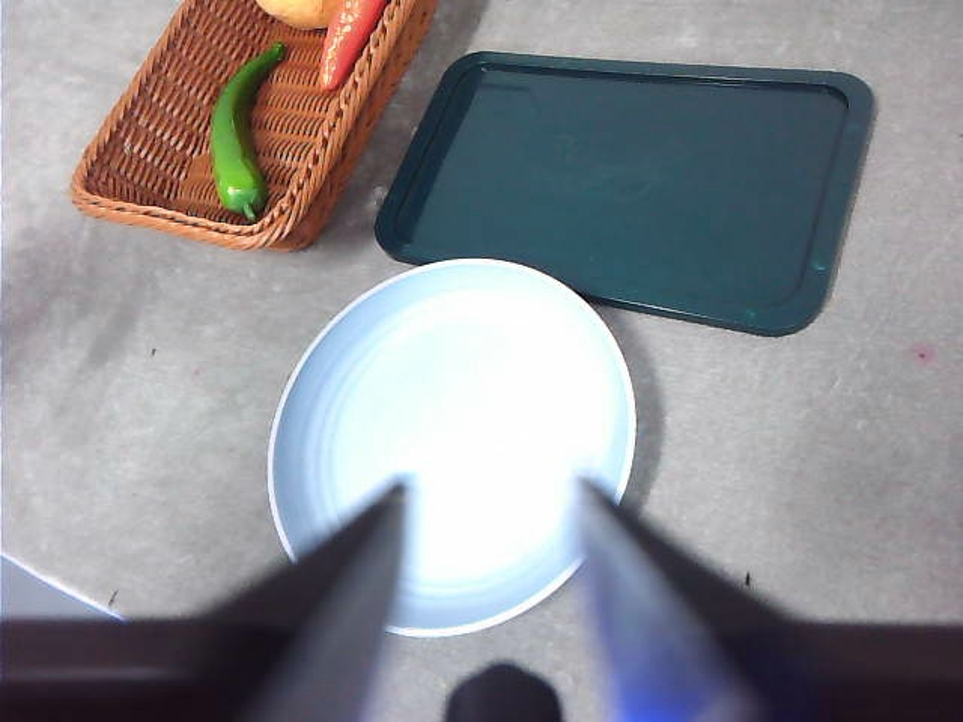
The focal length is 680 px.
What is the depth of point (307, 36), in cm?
52.3
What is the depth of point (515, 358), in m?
0.38
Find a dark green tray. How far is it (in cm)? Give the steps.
Pixel: (632, 179)
Endpoints: (418, 128), (849, 213)
Apparent span = sqrt((849 - 418)**2 + (213 - 128)**2) = 439 px
Real span ~ 27.0 cm
Depth = focal length * real span / apparent span = 680 * 27.0 / 439 = 41.8 cm
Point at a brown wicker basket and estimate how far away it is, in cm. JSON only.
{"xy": [142, 151], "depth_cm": 48.2}
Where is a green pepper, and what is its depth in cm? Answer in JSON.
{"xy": [232, 142], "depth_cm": 45.5}
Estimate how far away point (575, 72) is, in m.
0.44
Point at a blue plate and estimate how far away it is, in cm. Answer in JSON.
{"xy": [452, 435], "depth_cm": 37.2}
